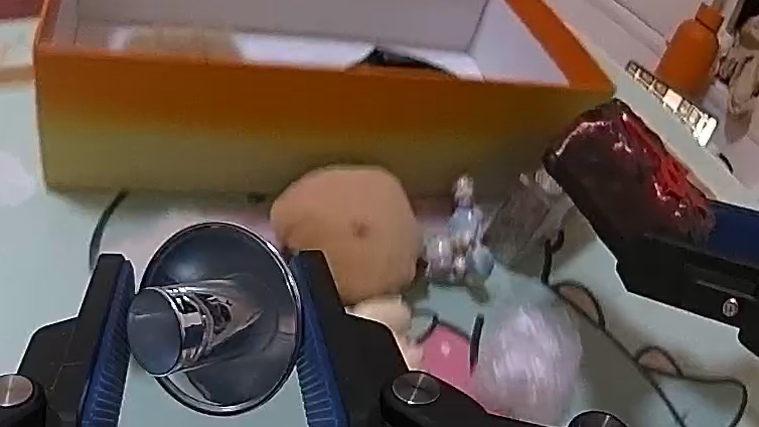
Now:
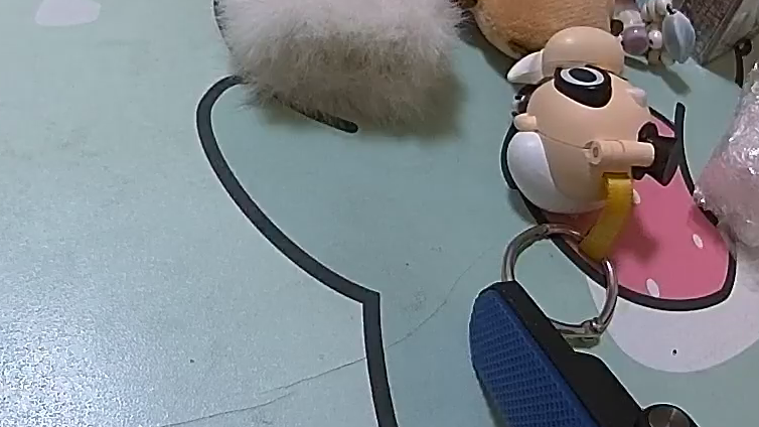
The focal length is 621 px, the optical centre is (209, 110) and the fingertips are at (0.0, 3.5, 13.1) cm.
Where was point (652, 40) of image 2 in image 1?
[457, 267]
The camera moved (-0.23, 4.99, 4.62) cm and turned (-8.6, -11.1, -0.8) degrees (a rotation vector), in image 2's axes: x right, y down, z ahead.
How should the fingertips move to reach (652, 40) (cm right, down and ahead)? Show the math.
Match in image 1: (457, 267)
Lens distortion: too large to triangulate
Depth ≈ 15.2 cm
Right of the camera ≈ 13.4 cm
Down from the camera ≈ -2.1 cm
From the fingertips = (right, down, depth) - fingertips = (13.4, -2.1, 15.2) - (0.0, 3.5, 13.1) = (13.4, -5.6, 2.1) cm
Between the fingers? no
